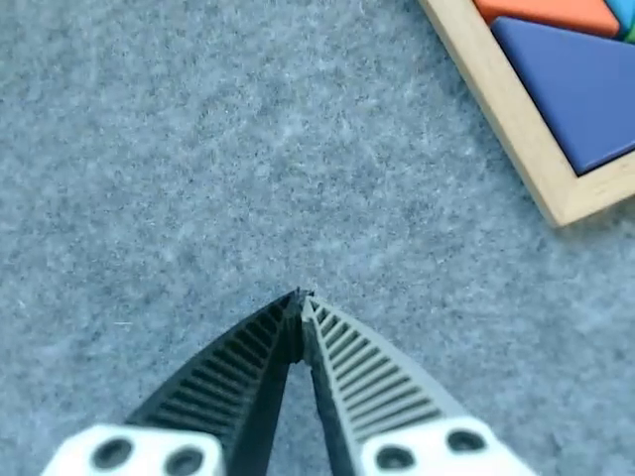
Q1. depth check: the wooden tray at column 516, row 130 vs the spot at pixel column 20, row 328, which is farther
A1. the spot at pixel column 20, row 328

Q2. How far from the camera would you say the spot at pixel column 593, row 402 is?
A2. 123 mm

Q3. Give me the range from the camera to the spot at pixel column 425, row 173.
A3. 134 mm

